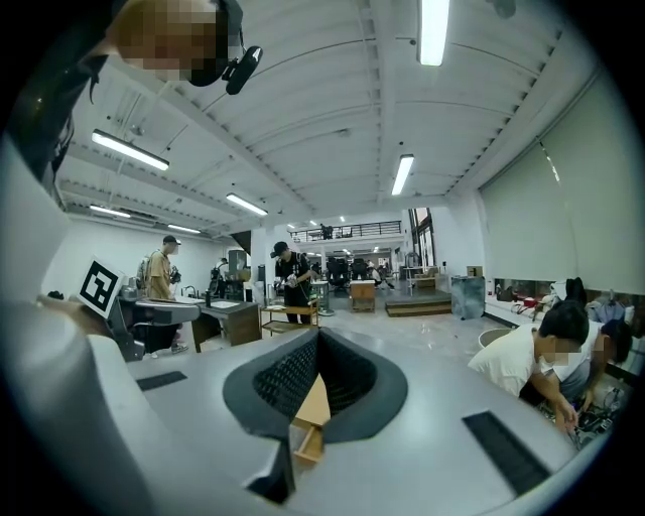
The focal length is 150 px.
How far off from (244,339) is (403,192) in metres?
4.118

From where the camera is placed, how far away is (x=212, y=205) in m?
3.061

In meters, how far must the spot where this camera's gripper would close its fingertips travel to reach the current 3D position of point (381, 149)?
2.464

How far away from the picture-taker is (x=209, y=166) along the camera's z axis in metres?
1.973

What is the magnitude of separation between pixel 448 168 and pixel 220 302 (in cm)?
430.9

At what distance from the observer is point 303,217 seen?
4.323m

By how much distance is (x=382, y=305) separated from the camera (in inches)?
147.80

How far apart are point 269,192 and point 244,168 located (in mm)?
935

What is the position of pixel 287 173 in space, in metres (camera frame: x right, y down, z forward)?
(-0.627, -1.460, 2.530)

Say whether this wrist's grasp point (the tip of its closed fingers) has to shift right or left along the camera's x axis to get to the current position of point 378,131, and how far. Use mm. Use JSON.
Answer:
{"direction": "right", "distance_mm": 740}

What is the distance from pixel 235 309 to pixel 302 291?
2.810 feet

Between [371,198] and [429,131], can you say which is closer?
[429,131]

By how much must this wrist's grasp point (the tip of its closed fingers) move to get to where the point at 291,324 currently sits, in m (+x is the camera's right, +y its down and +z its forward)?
(-0.384, 0.832, 1.713)

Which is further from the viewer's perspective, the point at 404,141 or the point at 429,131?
the point at 404,141

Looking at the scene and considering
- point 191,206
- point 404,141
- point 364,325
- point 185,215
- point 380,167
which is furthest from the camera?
point 185,215

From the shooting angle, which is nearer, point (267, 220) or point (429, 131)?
point (429, 131)

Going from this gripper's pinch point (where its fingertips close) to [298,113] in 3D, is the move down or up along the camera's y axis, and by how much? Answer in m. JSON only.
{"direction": "up", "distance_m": 1.646}

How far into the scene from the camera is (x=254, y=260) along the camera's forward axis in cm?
471.3

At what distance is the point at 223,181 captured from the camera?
2.471 meters

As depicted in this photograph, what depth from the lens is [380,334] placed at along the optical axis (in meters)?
2.269

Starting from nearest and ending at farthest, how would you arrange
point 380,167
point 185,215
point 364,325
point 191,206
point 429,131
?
1. point 429,131
2. point 380,167
3. point 364,325
4. point 191,206
5. point 185,215

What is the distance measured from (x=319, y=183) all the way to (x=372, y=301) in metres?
2.981

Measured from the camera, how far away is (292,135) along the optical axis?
5.489 ft

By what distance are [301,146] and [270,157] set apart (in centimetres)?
53.2

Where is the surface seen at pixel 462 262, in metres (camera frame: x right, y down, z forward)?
(3.292, 0.188, 2.849)

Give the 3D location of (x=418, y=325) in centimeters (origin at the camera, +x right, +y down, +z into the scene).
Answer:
(176.8, 129.7, 238.2)

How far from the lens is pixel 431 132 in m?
1.457
